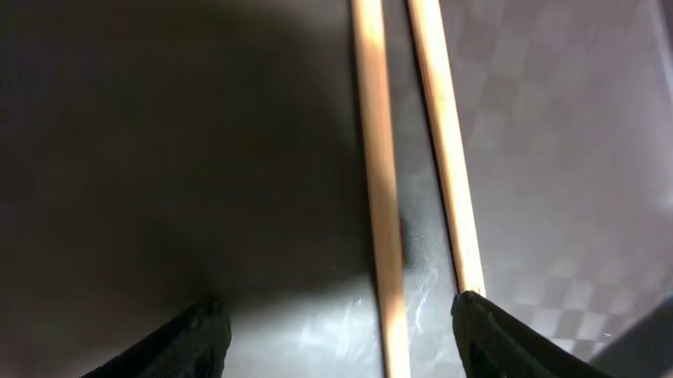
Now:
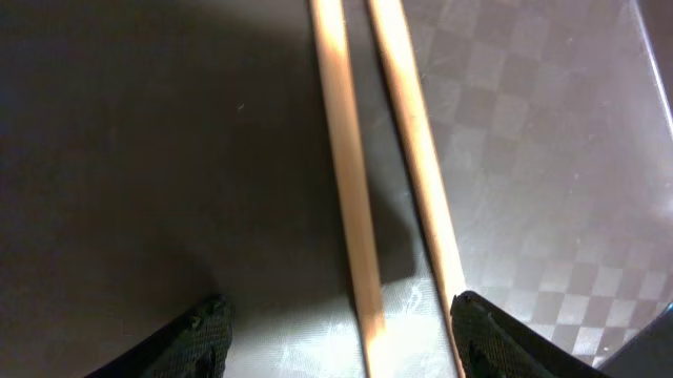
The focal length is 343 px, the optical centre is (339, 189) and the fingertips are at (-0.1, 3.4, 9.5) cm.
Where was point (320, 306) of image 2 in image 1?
[343, 284]
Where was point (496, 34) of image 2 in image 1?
[520, 26]
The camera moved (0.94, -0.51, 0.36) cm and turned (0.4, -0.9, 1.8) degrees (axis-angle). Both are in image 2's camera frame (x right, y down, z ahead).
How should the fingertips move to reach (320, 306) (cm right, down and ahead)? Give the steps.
Match in image 1: (343, 284)
Lens distortion: small
Without the rotation = (343, 284) rotated by (-0.4, 0.9, -1.8) degrees = (351, 286)
Disparity in x = 351 - 320 = 31 px
Pixels from centre = 351 - 339 = 12 px
Depth = (focal length * move right - pixels from centre * move ahead) / disparity = (343 * 0.94 - 12 * 0.36) / 31 = (322.42 - 4.32) / 31 = 318.1 / 31 = 10.3 cm
Right of the camera = (x - centre x) * depth / focal length = (320 - 339) * 10.3 / 343 = -0.6 cm
Down from the camera = (y - centre y) * depth / focal length = (306 - 189) * 10.3 / 343 = 3.5 cm
From the fingertips = (right, down, depth) - fingertips = (-0.6, 3.5, 10.3) - (-0.1, 3.4, 9.5) = (-0.5, 0.1, 0.8) cm
Would closing now pinch that exact spot? maybe
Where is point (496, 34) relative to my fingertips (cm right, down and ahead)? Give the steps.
Match in image 1: (520, 26)
Lens distortion: small
Without the rotation = (520, 26) rotated by (-0.4, 0.9, -1.8) degrees = (521, 22)
Disparity in x = 521 - 496 = 25 px
Pixels from centre = 521 - 339 = 182 px
Depth = (focal length * move right - pixels from centre * move ahead) / disparity = (343 * 0.94 - 182 * 0.36) / 25 = (322.42 - 65.52) / 25 = 256.9 / 25 = 10.3 cm
Right of the camera = (x - centre x) * depth / focal length = (496 - 339) * 10.3 / 343 = 4.7 cm
Down from the camera = (y - centre y) * depth / focal length = (34 - 189) * 10.3 / 343 = -4.7 cm
From the fingertips = (right, down, depth) - fingertips = (4.7, -4.7, 10.3) - (-0.1, 3.4, 9.5) = (4.8, -8.1, 0.8) cm
Would closing now pinch that exact spot? no
